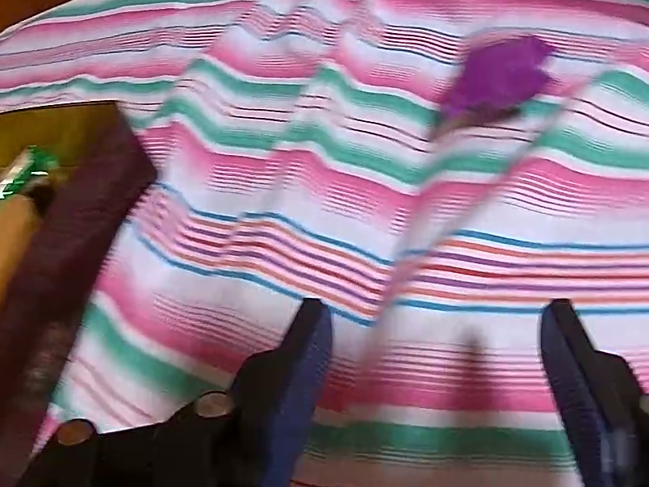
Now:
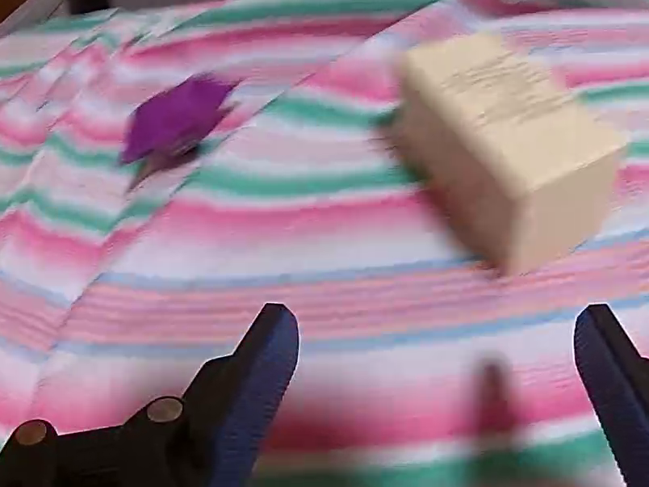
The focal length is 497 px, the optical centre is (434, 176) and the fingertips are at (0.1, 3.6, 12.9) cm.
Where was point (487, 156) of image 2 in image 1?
out of view
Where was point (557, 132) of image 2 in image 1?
out of view
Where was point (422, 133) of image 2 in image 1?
out of view
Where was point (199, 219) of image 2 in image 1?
[556, 180]
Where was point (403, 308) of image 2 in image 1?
out of view
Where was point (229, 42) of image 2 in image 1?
[502, 4]
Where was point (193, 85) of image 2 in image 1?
[529, 45]
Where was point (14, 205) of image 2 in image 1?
[285, 142]
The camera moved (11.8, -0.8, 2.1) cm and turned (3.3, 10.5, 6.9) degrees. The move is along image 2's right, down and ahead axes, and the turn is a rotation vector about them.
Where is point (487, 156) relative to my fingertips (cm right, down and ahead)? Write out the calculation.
Same point in image 1: out of view, so can't triangulate
Depth by eye: about 16.5 cm
Right of the camera = (x - centre x) * depth / focal length = (487 - 434) * 16.5 / 497 = 1.8 cm
Down from the camera = (y - centre y) * depth / focal length = (156 - 176) * 16.5 / 497 = -0.7 cm
From the fingertips = (right, down, depth) - fingertips = (1.8, -0.7, 16.5) - (0.1, 3.6, 12.9) = (1.7, -4.3, 3.6) cm
Would the fingertips close on that exact spot? no
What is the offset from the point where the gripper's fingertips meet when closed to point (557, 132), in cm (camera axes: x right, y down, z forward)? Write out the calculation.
Same point in image 1: out of view, so can't triangulate
Depth by eye: about 17.2 cm
Right of the camera: about 4.4 cm
Down from the camera: about -1.6 cm
From the fingertips = (right, down, depth) - fingertips = (4.4, -1.6, 17.2) - (0.1, 3.6, 12.9) = (4.3, -5.2, 4.3) cm
Would the fingertips close on that exact spot? no
